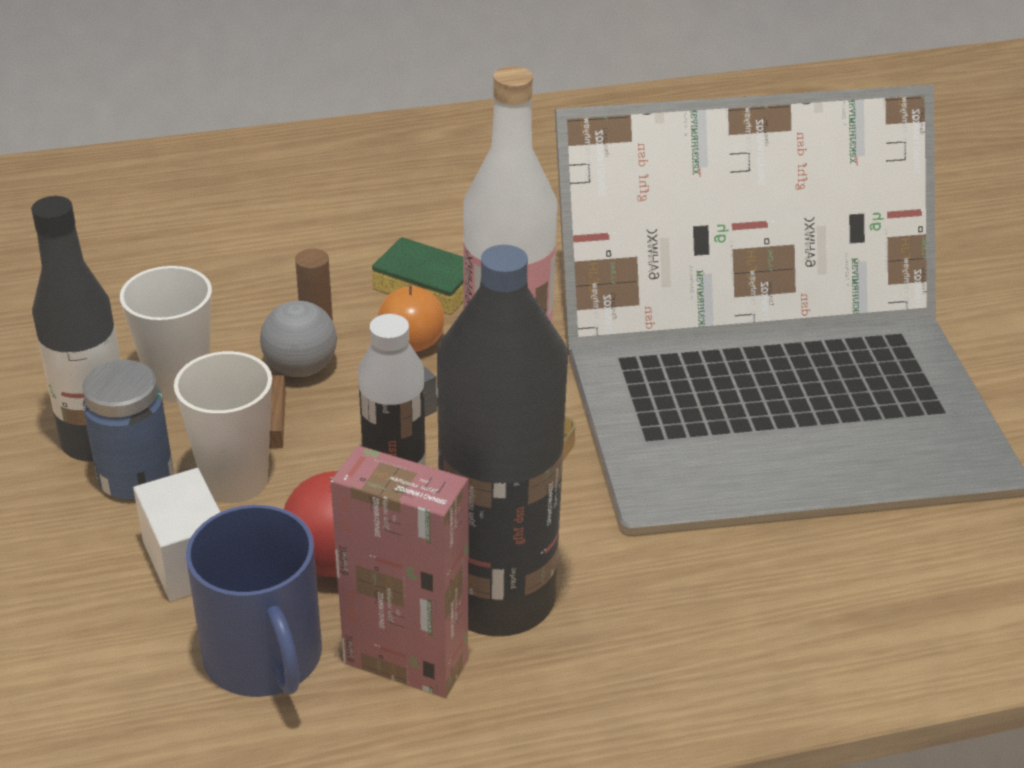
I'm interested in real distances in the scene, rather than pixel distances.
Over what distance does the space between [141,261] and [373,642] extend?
0.570 m

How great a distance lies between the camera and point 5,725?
3.683ft

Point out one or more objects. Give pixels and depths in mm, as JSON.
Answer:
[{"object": "box", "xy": [173, 524], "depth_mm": 1193}, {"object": "cup", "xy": [232, 432], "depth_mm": 1239}]

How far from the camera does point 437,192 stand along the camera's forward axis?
1.653 meters

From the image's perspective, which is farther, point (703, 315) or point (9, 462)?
point (703, 315)

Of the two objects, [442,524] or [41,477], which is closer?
[442,524]

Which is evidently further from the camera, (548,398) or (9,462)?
(9,462)

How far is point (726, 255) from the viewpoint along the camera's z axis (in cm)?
144.5

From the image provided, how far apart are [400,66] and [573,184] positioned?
1981mm

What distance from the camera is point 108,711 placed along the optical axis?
44.63 inches

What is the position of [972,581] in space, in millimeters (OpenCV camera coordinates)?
(356, 153, 1246)

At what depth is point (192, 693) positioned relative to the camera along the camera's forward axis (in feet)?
3.764

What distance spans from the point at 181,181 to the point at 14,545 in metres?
0.527

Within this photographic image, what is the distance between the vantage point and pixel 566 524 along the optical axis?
4.217 ft

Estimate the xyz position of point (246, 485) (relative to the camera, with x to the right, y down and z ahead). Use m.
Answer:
(-0.212, 0.081, 1.287)

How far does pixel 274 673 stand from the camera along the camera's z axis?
3.704 ft

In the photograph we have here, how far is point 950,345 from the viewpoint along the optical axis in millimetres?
1454

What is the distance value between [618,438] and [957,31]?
8.005 ft
